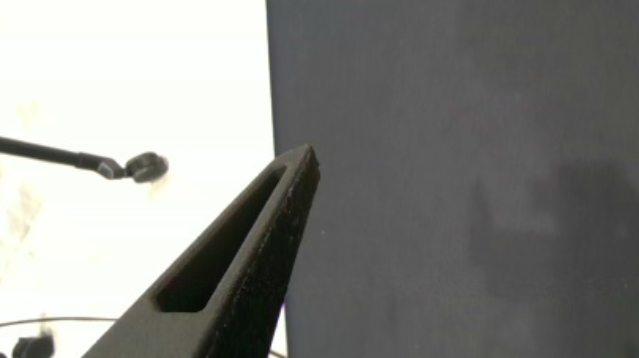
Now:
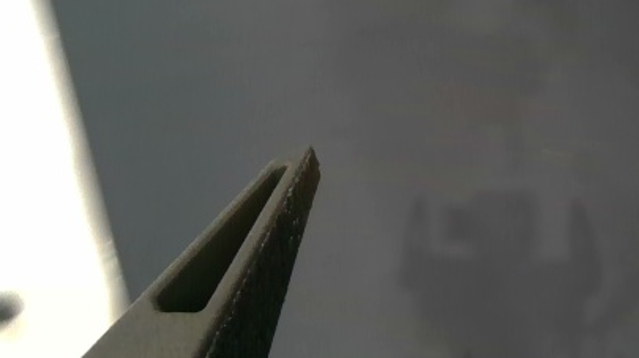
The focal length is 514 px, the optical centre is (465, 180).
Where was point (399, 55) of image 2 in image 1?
[594, 25]
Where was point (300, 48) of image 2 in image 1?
out of view
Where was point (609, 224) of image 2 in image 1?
out of view
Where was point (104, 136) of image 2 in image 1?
[301, 42]
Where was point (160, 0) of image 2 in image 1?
out of view
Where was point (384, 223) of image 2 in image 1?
[535, 185]
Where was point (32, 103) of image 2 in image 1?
out of view
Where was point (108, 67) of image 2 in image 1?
out of view
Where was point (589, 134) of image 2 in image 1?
out of view
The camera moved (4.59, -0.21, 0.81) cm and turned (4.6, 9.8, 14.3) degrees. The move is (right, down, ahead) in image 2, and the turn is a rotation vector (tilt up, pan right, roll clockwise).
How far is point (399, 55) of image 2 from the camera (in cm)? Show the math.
Match in image 1: (594, 25)
Lens distortion: small
Corrected for the turn = (594, 25) rotated by (-4.6, -9.8, -14.3) degrees = (468, 56)
Disparity in x = 468 - 399 = 69 px
Pixels from centre = 468 - 465 = 3 px
Depth = (focal length * move right - pixels from centre * move ahead) / disparity = (514 * 4.59 - 3 * 0.81) / 69 = (2359.26 - 2.43) / 69 = 2356.83 / 69 = 34.2 cm
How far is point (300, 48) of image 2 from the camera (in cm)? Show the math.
Match in image 1: out of view, so can't triangulate
Depth by eye: about 35.0 cm
